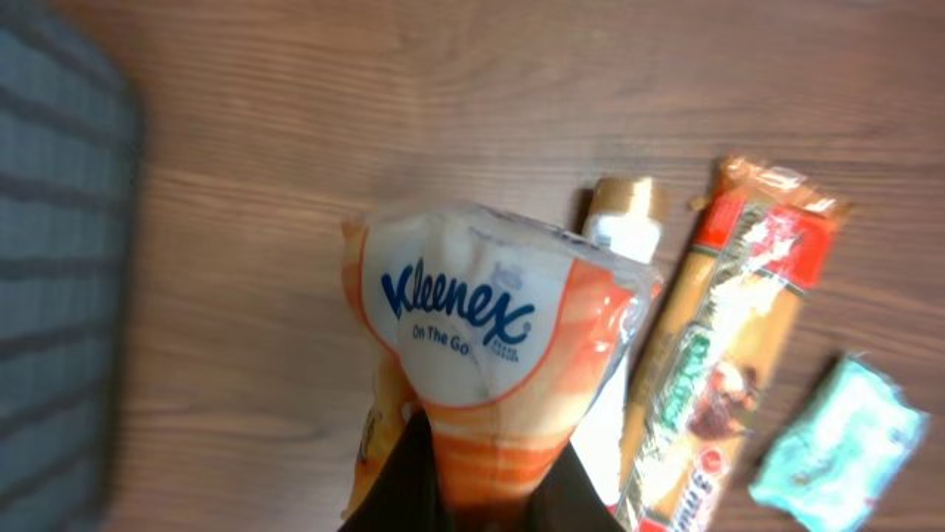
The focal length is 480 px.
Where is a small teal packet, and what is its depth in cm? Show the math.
Pixel: (834, 458)
Opposite edges: (796, 421), (886, 484)
Size in the image = sqrt((886 - 796)^2 + (484 - 421)^2) = 110 px
Actual size ≈ 7.7 cm
Distance = focal length * actual size / size in the image = 480 * 7.7 / 110 = 33.6 cm
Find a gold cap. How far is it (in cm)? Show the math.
Pixel: (625, 197)
Opposite edges: (594, 193), (667, 202)
Size in the image = sqrt((667 - 594)^2 + (202 - 193)^2) = 74 px
Actual size ≈ 4.7 cm
Distance = focal length * actual size / size in the image = 480 * 4.7 / 74 = 30.5 cm
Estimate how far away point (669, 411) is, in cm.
32.5
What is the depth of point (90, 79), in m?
0.258
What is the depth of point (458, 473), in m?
0.068
